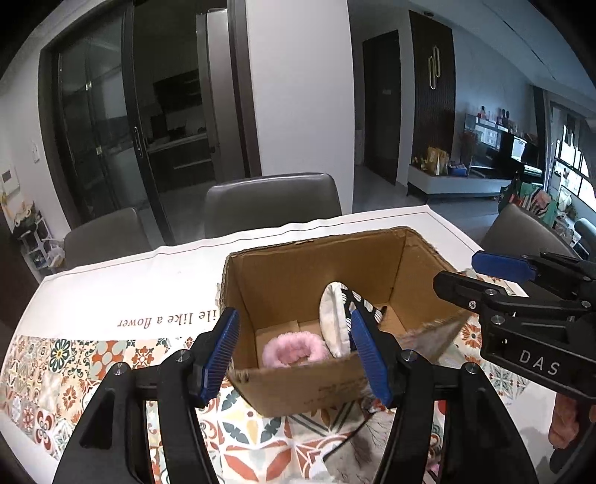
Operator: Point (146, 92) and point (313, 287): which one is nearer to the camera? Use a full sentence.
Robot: Between point (146, 92) and point (313, 287), the one closer to the camera is point (313, 287).
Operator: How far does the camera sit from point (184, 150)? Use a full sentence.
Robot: Relative to the camera, point (184, 150) sits at a depth of 2682 mm.
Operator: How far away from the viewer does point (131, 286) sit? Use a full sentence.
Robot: From the lens, point (131, 286) is about 432 mm away.
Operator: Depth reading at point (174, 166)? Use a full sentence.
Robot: The camera is separated from point (174, 166) by 2773 mm.
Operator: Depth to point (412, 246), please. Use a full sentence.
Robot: From the lens, point (412, 246) is about 267 mm away.
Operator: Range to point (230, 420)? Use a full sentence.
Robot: Point (230, 420) sits 223 mm from the camera.
